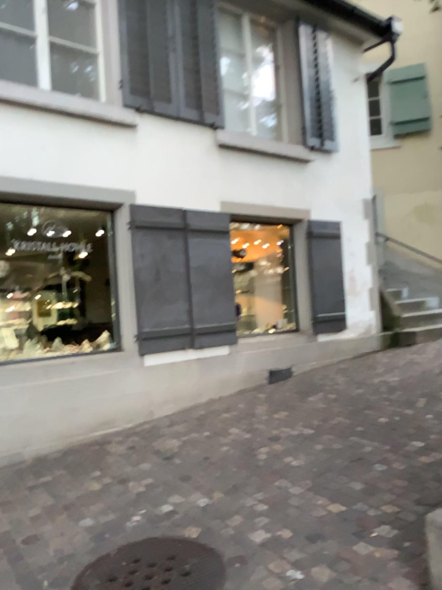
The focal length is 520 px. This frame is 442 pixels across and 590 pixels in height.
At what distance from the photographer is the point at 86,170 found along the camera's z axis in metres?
4.68

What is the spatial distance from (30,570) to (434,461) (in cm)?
248

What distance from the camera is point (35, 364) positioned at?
4317 millimetres

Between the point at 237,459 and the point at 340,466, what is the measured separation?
755 mm

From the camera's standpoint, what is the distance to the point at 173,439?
436cm

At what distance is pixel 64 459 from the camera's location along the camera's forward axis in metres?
4.11

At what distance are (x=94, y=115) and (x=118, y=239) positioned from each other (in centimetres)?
110

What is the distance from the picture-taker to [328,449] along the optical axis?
384 cm

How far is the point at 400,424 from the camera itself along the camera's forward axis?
13.5ft

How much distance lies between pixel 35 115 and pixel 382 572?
4.12m

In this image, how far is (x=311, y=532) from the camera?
270cm

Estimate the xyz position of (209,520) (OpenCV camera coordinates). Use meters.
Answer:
(-0.06, 1.26, 2.95)

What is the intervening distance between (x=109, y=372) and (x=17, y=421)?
88cm

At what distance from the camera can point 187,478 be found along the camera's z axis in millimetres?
3553

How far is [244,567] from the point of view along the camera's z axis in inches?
95.4

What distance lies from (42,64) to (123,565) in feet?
12.5

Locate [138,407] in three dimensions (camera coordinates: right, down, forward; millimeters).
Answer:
(-765, 1040, 4882)

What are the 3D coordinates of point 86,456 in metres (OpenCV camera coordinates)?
(-1.06, 1.27, 4.14)
